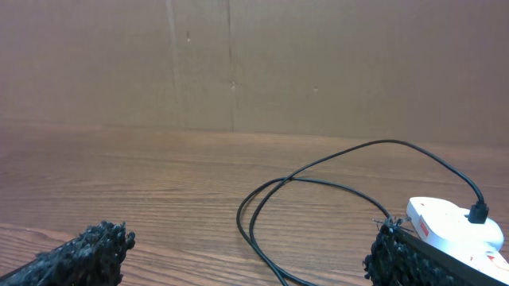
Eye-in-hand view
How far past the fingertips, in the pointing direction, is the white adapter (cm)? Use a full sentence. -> Moving straight along its axis, the tool tip reaches the level of the white adapter after 12.1cm.
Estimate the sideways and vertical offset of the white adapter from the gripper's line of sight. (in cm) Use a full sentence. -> Aligning the claw with the white adapter in the gripper's own frame takes 21.7cm right and 12.6cm down.
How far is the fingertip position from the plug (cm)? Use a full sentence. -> From the end effector fingertips to the plug it is 29.2cm.
